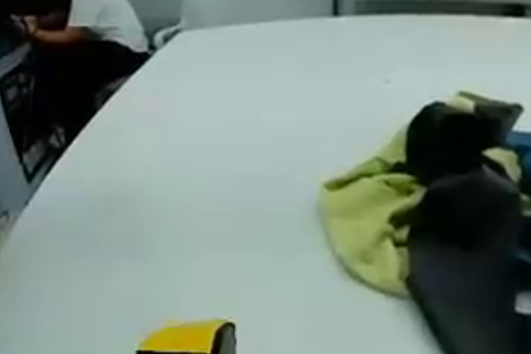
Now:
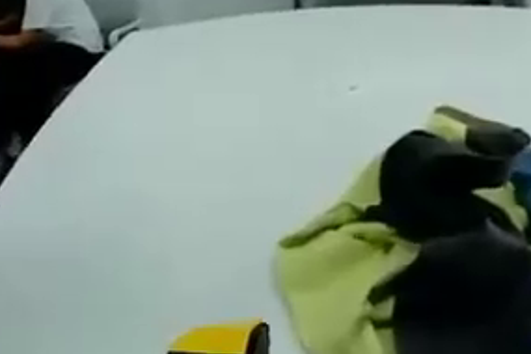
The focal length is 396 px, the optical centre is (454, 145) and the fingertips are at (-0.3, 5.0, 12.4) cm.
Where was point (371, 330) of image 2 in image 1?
[390, 244]
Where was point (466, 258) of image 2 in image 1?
[462, 190]
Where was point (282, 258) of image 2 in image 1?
[325, 194]
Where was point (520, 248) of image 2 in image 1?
[512, 192]
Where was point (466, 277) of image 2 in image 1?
[462, 206]
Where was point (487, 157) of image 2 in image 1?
[485, 117]
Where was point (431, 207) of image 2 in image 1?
[442, 159]
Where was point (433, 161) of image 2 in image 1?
[442, 119]
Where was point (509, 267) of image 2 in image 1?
[499, 202]
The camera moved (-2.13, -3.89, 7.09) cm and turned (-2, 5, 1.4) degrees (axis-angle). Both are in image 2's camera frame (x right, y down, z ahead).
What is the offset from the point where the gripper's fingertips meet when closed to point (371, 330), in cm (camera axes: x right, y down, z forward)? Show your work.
Same point in image 1: (390, 244)
Lens distortion: too large to triangulate
Estimated depth ≈ 19.4 cm
Right of the camera ≈ -4.4 cm
Down from the camera ≈ 10.0 cm
Offset = (right, down, depth) - fingertips = (-4.4, 10.0, 19.4) - (-0.3, 5.0, 12.4) = (-4.1, 5.0, 7.0) cm
Would closing now pinch that exact spot? no
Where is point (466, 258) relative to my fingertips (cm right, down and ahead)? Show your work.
Same point in image 1: (462, 190)
Lens distortion: small
Corrected for the turn = (462, 190) rotated by (2, -5, -1.4) degrees = (428, 176)
Parallax in y = 176 - 258 = -82 px
Pixels from centre = 176 - 145 = 31 px
Depth = (focal length * move down - pixels from centre * move ahead) / parallax = (396 * (-3.89) - 31 * 7.09) / (-82) = (-1540.44 - 219.79) / (-82) = -1760.23 / (-82) = 21.5 cm
Right of the camera ≈ 0.7 cm
Down from the camera ≈ 6.3 cm
Offset = (right, down, depth) - fingertips = (0.7, 6.3, 21.5) - (-0.3, 5.0, 12.4) = (1.0, 1.3, 9.1) cm
Would closing now pinch that exact spot? no
